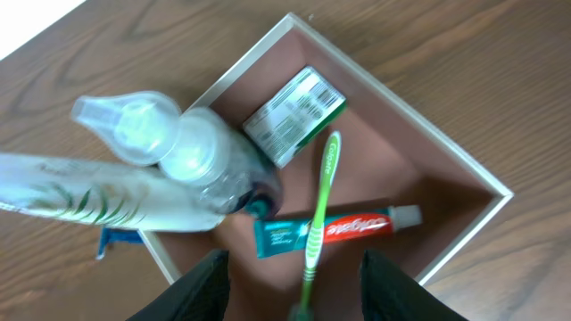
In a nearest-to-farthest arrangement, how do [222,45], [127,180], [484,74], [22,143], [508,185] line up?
[127,180], [508,185], [484,74], [222,45], [22,143]

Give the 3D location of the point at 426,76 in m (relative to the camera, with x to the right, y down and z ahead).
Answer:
(0.131, -0.081, 0.273)

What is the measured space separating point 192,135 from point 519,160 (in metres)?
0.26

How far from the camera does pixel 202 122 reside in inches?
6.59

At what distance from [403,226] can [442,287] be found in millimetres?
56

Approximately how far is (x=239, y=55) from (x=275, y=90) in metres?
0.09

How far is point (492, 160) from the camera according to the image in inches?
9.63

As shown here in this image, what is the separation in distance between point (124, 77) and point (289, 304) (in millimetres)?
328

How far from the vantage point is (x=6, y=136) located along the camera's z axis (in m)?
0.39

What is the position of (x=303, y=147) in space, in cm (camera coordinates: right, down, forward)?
(1.5, -1.2, 26.9)

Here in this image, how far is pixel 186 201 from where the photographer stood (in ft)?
0.61

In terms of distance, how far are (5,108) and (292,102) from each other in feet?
1.36

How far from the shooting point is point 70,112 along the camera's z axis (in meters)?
0.37

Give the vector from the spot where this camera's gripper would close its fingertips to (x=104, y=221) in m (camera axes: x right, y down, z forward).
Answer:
(-0.084, -0.006, 0.038)

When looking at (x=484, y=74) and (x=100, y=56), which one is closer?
(x=484, y=74)

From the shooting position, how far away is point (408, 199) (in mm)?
252

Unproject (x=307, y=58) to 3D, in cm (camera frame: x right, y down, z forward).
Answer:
(1.7, -9.0, 25.5)

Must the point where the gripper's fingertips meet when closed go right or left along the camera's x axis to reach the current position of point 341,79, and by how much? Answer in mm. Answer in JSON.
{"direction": "right", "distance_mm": 44}

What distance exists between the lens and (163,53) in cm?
35.4

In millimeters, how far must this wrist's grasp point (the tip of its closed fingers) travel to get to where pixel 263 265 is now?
186

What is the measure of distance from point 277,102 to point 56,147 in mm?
299

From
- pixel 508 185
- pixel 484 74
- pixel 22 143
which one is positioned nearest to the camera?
pixel 508 185

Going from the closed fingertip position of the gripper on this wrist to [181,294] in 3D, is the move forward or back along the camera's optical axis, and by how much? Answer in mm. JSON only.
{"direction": "back", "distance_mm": 32}

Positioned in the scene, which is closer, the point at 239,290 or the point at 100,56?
the point at 239,290

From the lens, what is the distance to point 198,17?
353 mm

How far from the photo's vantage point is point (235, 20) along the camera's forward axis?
340 mm

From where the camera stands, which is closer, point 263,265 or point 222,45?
point 263,265
